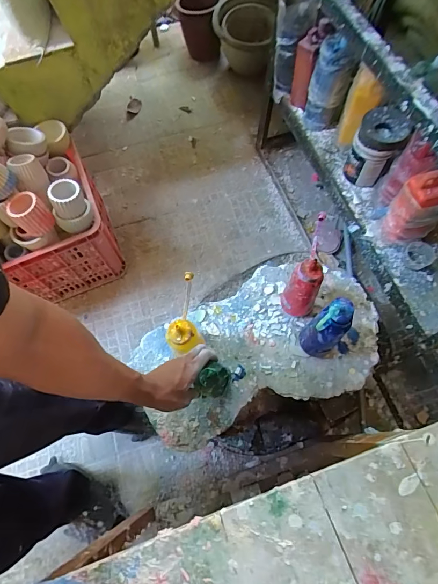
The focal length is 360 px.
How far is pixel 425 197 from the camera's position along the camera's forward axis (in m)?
0.770

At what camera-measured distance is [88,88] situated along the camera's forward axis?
1.047 metres

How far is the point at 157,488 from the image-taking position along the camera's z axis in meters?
1.019

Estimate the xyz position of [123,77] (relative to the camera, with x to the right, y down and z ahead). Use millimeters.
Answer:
(-447, -1007, 1664)

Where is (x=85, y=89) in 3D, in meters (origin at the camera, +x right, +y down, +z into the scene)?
(-0.393, -0.597, 1.046)

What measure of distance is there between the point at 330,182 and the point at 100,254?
0.733 metres

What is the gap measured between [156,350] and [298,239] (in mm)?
748

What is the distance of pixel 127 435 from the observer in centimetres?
106.6

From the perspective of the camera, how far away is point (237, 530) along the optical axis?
0.345m

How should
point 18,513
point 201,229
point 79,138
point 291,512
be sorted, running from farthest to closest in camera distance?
point 79,138 → point 201,229 → point 18,513 → point 291,512

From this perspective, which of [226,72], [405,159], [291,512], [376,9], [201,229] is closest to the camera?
[291,512]

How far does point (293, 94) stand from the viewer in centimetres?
116.4

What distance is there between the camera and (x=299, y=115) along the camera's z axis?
1117 millimetres

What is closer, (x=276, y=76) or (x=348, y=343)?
(x=348, y=343)

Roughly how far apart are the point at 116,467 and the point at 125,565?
2.567 feet

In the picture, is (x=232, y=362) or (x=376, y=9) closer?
(x=232, y=362)

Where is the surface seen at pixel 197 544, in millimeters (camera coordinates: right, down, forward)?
(-21, 242, 341)

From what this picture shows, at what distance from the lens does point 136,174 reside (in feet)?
4.799

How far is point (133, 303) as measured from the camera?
1241mm

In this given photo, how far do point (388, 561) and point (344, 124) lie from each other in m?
1.020

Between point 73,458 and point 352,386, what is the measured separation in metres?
0.827

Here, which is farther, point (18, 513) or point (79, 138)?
point (79, 138)

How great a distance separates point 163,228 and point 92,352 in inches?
39.02
